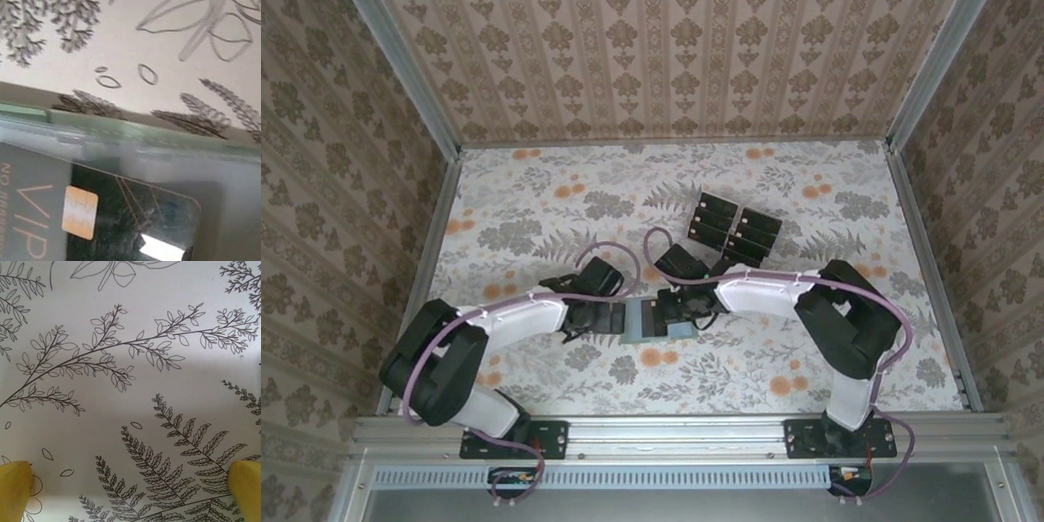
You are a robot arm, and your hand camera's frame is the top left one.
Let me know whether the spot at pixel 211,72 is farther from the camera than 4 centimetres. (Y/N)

Y

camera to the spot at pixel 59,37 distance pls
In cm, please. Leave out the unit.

10.8

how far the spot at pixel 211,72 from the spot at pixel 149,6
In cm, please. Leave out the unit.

2.1

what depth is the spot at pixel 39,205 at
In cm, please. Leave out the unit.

10.6

